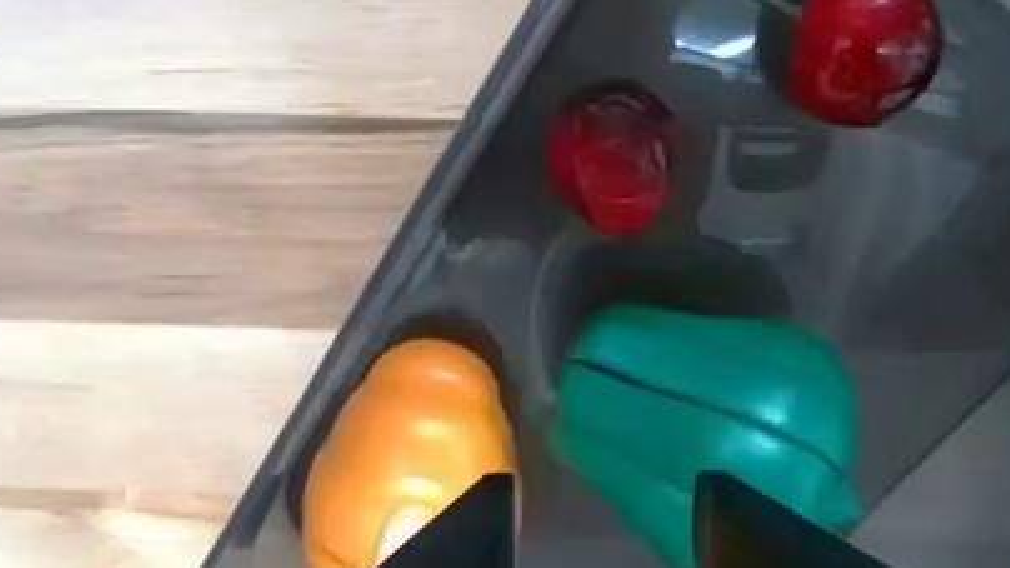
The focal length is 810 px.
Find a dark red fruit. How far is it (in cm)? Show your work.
Position in the image: (868, 31)
Edge pixels: (799, 28), (937, 63)
Apparent size = √((937 - 799)² + (63 - 28)²) = 142 px
Actual size ≈ 2.2 cm
Depth = focal length · actual size / apparent size = 810 · 2.2 / 142 = 12.5 cm
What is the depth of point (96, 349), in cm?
17.4
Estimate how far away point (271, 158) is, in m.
0.155
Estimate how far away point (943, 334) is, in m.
0.170
